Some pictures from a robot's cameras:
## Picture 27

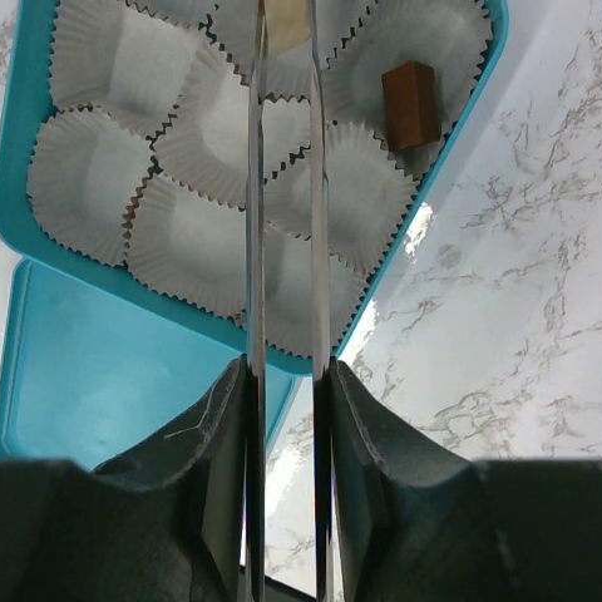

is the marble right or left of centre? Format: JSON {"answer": "right"}
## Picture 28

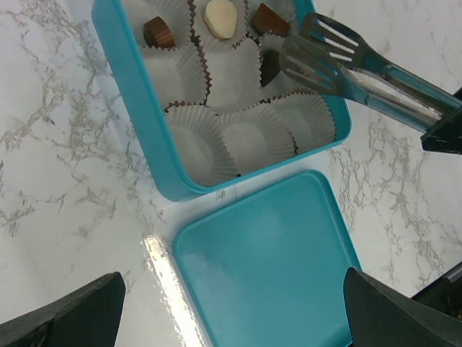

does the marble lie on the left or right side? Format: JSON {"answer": "left"}
